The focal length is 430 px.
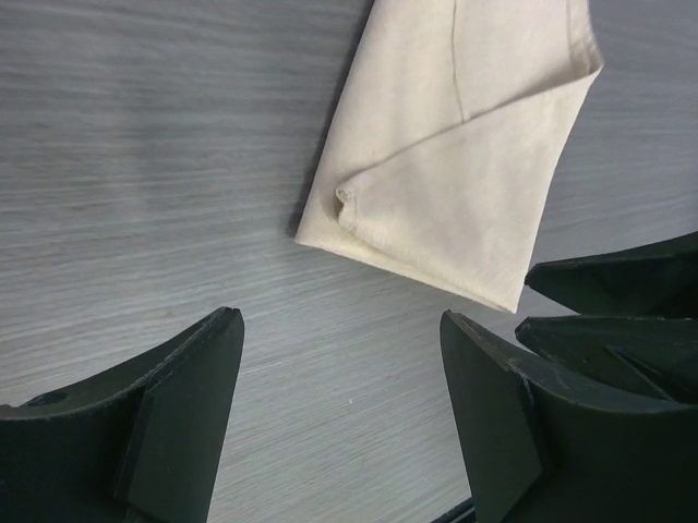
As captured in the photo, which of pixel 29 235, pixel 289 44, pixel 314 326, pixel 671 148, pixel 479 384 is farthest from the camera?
pixel 671 148

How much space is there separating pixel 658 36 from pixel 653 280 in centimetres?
39.0

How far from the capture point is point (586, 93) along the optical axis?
14.73 inches

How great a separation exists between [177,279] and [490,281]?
23.9 cm

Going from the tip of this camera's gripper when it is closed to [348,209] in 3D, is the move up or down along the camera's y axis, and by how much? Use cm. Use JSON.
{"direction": "up", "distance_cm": 5.0}

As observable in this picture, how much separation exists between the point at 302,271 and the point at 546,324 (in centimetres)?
14.8

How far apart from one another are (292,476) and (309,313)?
0.414 feet

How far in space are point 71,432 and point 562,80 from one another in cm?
43.5

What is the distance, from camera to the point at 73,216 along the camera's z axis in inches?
7.90

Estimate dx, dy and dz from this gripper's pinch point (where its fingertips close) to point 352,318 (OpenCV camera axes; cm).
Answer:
(0.5, 2.1, 16.0)

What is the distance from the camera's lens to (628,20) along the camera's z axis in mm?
414

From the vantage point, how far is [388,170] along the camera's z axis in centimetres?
28.1

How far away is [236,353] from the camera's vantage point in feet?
0.455

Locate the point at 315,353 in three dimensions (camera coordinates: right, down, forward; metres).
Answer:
(-0.024, 0.062, 0.298)

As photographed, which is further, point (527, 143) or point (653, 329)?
point (527, 143)

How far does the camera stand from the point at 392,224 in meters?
0.280

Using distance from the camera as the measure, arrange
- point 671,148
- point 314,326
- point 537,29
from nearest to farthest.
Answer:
1. point 314,326
2. point 537,29
3. point 671,148

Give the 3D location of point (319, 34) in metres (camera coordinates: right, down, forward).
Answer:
(-0.018, -0.133, 0.246)

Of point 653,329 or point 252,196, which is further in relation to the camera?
point 252,196

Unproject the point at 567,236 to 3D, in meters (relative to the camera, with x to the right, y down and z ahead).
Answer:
(0.225, -0.028, 0.440)

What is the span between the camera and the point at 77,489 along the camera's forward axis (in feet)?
0.198

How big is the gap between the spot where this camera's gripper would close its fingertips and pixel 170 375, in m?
0.071

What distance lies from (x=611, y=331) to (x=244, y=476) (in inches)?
9.52

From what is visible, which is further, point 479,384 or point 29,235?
point 29,235

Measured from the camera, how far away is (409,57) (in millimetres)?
280

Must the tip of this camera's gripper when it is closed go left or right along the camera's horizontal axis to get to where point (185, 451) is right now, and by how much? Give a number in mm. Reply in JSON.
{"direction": "left", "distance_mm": 33}

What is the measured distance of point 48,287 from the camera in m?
0.202
